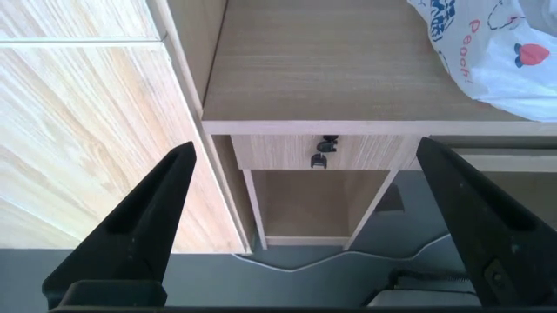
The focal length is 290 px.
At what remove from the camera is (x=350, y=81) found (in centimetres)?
41.2

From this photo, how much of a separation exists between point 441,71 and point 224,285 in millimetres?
827

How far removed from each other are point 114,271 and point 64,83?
34.9 centimetres

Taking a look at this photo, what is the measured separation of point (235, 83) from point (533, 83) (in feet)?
1.166

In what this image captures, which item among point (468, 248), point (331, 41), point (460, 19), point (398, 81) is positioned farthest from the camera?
point (331, 41)

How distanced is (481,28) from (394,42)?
0.156m

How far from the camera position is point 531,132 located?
38.3cm

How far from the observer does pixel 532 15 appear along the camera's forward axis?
0.279 metres

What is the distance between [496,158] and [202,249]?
2.490 ft

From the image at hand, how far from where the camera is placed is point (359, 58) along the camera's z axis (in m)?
0.440

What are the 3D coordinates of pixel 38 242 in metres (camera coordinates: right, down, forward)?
(-0.682, 0.223, 0.810)

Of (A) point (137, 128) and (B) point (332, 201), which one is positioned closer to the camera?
(A) point (137, 128)

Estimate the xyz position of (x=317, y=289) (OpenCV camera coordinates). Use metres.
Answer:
(0.121, 0.396, 0.905)

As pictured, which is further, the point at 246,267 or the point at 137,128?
the point at 246,267

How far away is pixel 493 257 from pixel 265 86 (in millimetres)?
361

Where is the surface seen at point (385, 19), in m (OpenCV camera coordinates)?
(0.188, -0.254, 0.501)

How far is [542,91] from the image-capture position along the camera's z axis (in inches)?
12.60

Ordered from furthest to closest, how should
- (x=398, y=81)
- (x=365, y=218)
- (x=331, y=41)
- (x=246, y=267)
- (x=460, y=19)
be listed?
(x=246, y=267)
(x=365, y=218)
(x=331, y=41)
(x=398, y=81)
(x=460, y=19)

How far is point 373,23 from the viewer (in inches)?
19.45

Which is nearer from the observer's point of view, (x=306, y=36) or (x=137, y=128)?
(x=137, y=128)

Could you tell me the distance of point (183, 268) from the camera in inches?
36.99

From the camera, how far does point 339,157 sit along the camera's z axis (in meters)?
0.463

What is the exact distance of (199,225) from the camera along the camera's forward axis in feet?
2.299
